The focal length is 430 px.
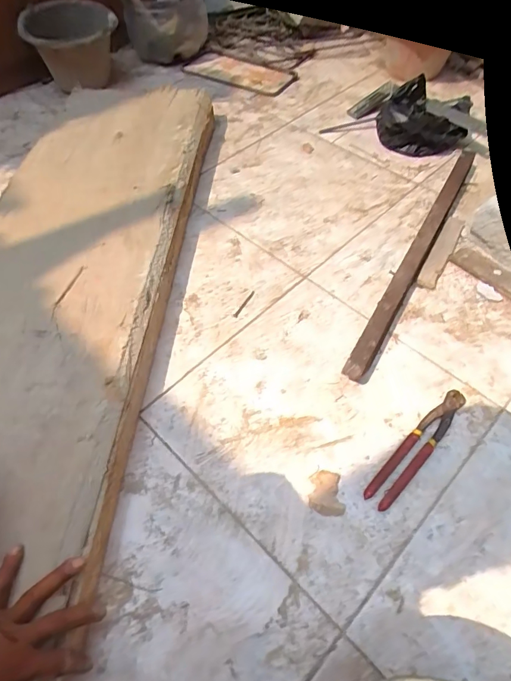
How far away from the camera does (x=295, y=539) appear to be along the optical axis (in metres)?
0.559

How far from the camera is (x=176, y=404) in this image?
67.4 centimetres

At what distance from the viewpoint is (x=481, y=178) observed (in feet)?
3.222

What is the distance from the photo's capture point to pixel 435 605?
0.514 m

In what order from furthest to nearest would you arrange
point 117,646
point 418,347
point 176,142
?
point 176,142 → point 418,347 → point 117,646

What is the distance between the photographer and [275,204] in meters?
0.946

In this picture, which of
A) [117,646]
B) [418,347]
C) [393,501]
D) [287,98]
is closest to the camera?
[117,646]

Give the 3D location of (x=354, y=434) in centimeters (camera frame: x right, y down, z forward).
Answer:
(14.9, 14.2, 64.1)

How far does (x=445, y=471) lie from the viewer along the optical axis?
0.602 metres

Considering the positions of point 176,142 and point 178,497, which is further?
point 176,142

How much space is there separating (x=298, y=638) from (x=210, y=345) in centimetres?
43.3

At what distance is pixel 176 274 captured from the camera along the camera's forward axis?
0.814 m

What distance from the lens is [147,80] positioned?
124.8cm

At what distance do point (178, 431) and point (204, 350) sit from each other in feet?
0.494

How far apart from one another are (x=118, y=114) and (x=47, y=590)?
0.874m

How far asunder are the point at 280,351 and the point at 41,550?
1.430ft

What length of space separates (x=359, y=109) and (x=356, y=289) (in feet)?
2.048

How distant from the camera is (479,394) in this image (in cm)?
67.4

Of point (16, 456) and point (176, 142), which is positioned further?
point (176, 142)

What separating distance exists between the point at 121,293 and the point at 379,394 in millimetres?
446

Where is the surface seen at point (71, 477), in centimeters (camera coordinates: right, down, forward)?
(-23.0, 17.1, 53.4)

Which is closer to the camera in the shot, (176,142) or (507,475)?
(507,475)

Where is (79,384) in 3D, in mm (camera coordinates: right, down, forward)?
(-250, 63, 608)
